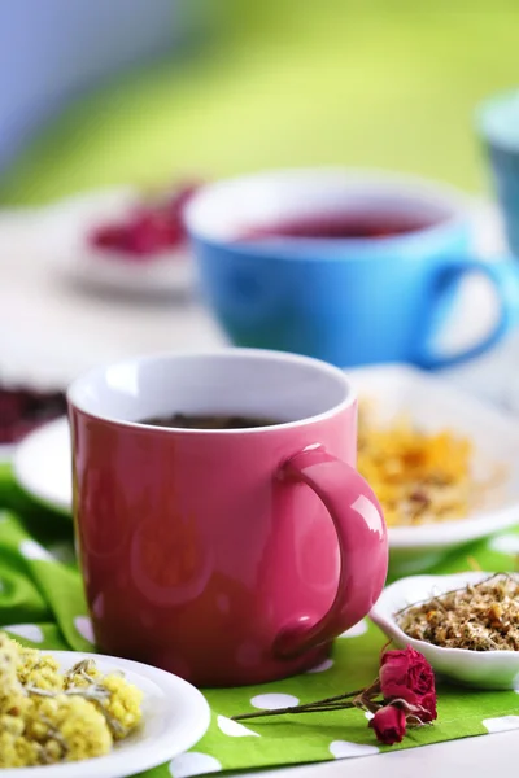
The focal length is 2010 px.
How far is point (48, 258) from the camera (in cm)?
105.5
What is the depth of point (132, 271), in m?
0.97
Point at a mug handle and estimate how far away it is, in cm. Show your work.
Location: (352, 545)
Opposite edges: (336, 636), (341, 462)
Span in the image = √((341 − 336)² + (636 − 462)²) = 174 px
Real span ≈ 4.7 cm
Depth = focal length × real span / span in the image = 2010 × 4.7 / 174 = 54.3 cm
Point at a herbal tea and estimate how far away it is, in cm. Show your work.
Location: (343, 224)
Opposite edges: (241, 235), (434, 222)
Span in the image = √((434 − 241)² + (235 − 222)²) = 193 px
Real span ≈ 8.5 cm
Depth = focal length × real span / span in the image = 2010 × 8.5 / 193 = 88.5 cm
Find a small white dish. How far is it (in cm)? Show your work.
Location: (100, 262)
Opposite edges: (44, 213), (187, 291)
Span in the image = √((187 − 44)² + (291 − 213)²) = 163 px
Real span ≈ 8.0 cm
Depth = focal length × real span / span in the image = 2010 × 8.0 / 163 = 98.7 cm
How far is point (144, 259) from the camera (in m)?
0.97
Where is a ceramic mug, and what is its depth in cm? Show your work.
Location: (223, 515)
Opposite edges: (166, 354), (283, 676)
Span in the image = √((283 − 166)² + (676 − 354)²) = 343 px
Real span ≈ 9.6 cm
Depth = focal length × real span / span in the image = 2010 × 9.6 / 343 = 56.3 cm
